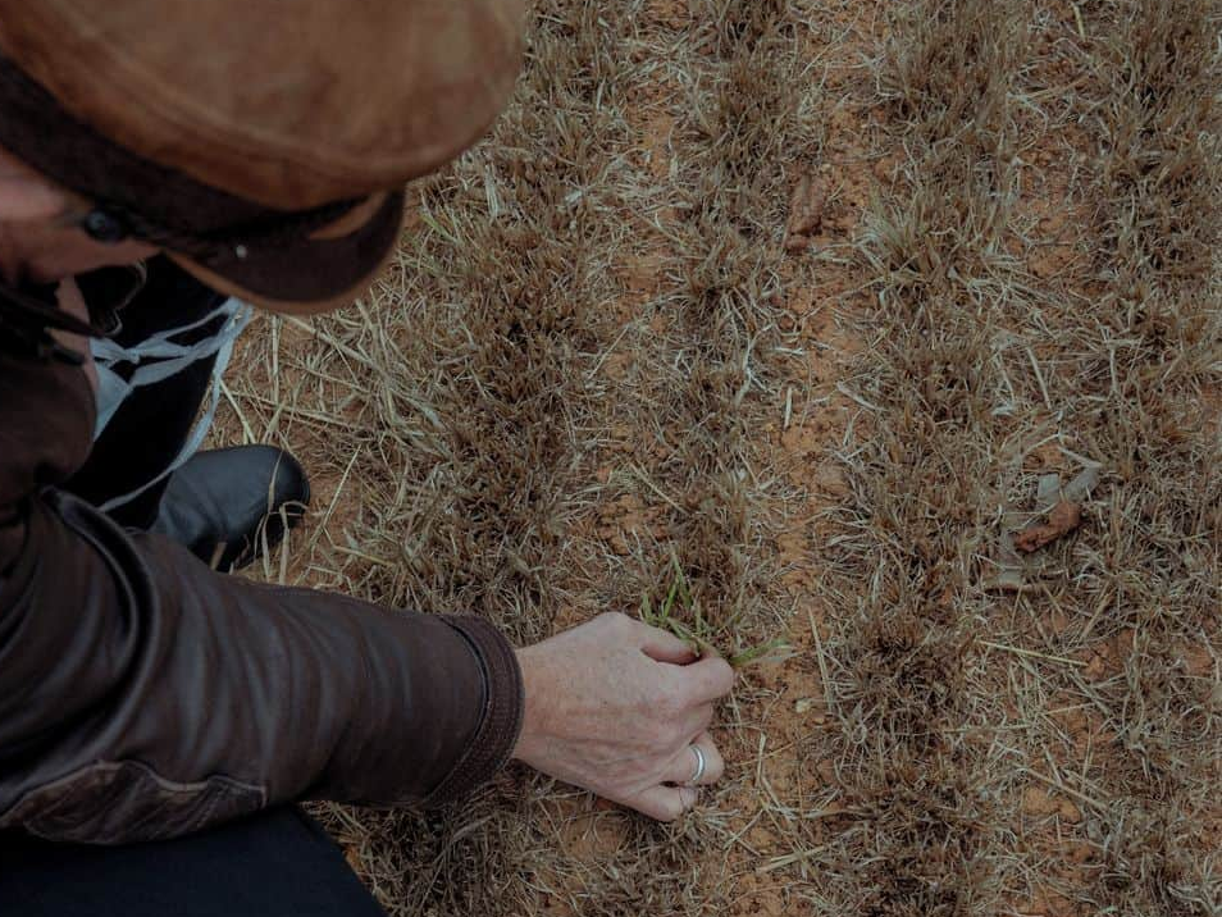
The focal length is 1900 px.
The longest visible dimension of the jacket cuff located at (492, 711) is 10.0 cm.
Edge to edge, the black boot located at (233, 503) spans 11.9 cm.
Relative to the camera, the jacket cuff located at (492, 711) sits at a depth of 112.6 cm.
